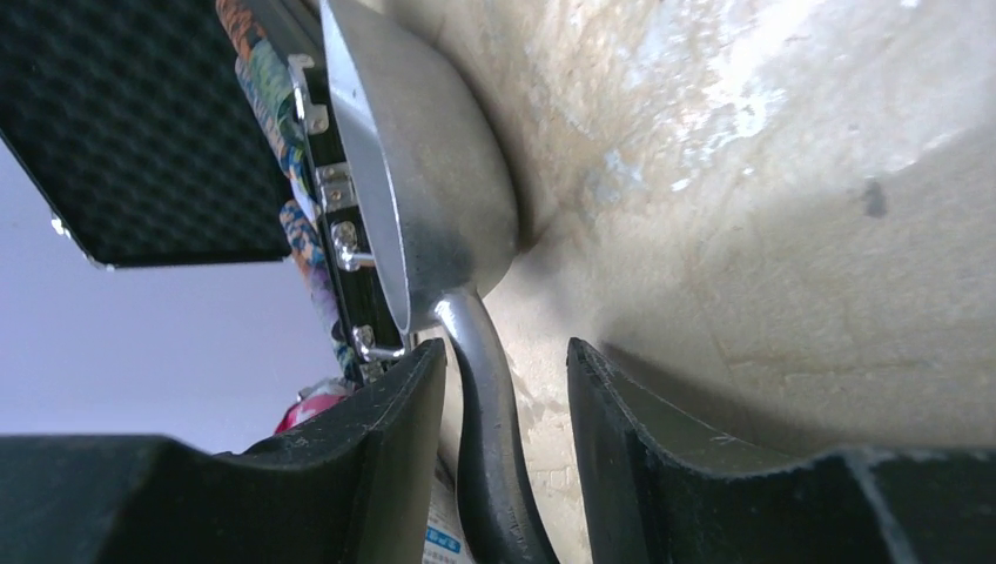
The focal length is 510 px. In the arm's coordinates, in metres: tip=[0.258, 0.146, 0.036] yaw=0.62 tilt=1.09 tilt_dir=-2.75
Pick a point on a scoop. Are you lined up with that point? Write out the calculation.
Scoop: pixel (436, 178)
Spot straight below the gripper: (583, 347)
Error right in the image ≈ -0.030 m
Error up in the image ≈ 0.051 m
Image right, in the arm's axes = (cos(yaw), sin(yaw)) = (cos(0.62), sin(0.62)) = (0.814, 0.581)
Image up, in the arm's axes = (-sin(yaw), cos(yaw)) = (-0.581, 0.814)
Move = error right · image right + error up · image up = -0.030 · (0.814, 0.581) + 0.051 · (-0.581, 0.814) = (-0.054, 0.024) m
Target = tip + move = (0.258, 0.146) + (-0.054, 0.024) = (0.204, 0.170) m
Length of the move = √((-0.054)² + 0.024²) = 0.059 m
Lined up (within 0.02 m)? 0.059 ≥ 0.02, so no
